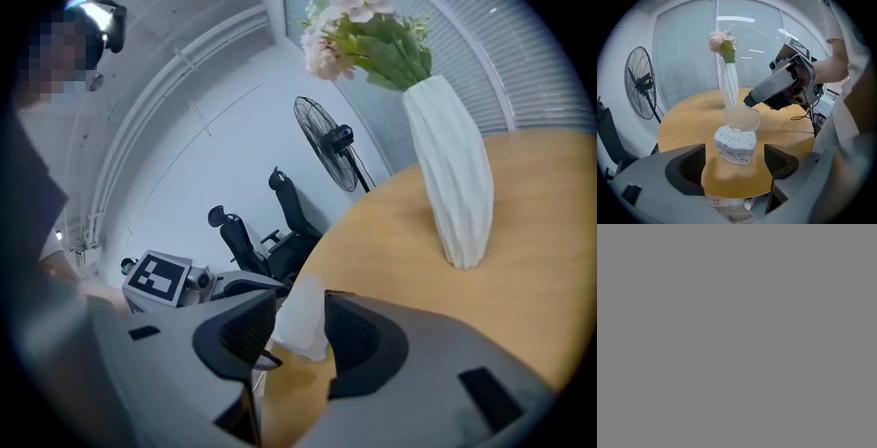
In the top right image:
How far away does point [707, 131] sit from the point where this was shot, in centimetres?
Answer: approximately 20.8 cm
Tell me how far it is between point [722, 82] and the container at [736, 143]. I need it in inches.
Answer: approximately 9.8 in
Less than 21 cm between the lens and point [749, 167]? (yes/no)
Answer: yes
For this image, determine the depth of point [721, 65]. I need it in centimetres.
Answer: approximately 76.2 cm
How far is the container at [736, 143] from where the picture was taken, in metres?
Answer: approximately 0.091 m
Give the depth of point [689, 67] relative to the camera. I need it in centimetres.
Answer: approximately 69.1 cm
